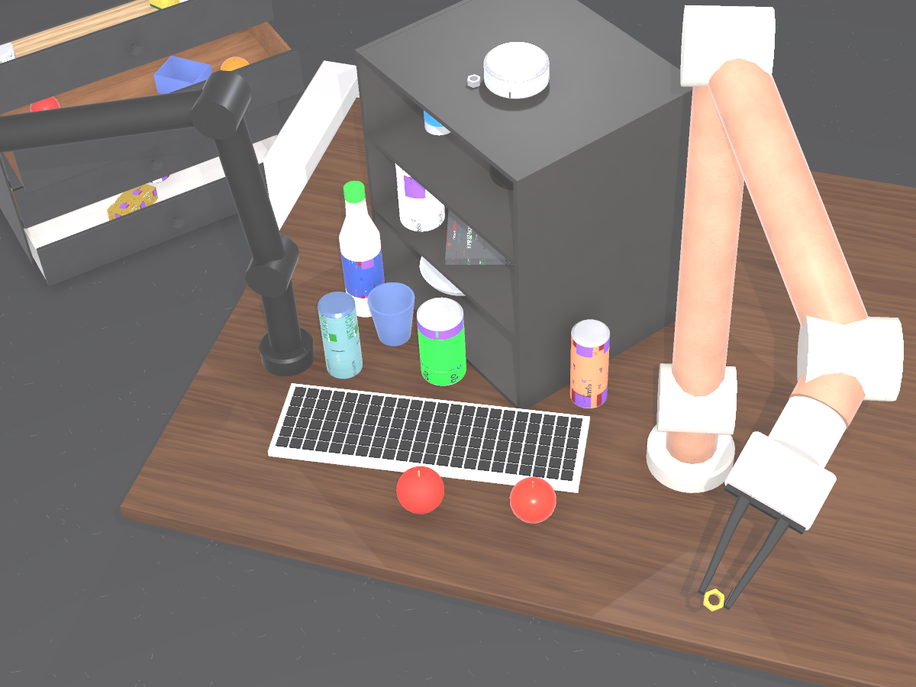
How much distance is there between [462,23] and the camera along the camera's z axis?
2.114 metres

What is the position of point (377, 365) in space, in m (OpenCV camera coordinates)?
(-0.118, 0.032, 2.261)

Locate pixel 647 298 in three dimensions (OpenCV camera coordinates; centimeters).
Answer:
(27.3, -6.4, 221.7)

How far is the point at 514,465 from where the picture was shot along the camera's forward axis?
6.881ft

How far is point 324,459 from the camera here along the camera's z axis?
6.979ft

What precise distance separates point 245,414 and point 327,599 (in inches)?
39.56

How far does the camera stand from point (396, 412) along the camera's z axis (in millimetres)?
2172

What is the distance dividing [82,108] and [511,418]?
2.339ft

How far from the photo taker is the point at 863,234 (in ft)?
7.922

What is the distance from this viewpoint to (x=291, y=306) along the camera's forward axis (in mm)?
2180

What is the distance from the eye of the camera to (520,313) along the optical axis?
6.702 ft

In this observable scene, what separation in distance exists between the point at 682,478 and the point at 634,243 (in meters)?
0.328

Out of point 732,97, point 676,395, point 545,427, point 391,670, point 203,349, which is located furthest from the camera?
point 203,349

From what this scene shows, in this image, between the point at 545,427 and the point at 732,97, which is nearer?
the point at 732,97

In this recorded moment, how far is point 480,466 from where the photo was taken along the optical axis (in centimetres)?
209.8

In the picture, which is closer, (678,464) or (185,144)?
(678,464)

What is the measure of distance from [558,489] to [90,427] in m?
1.685
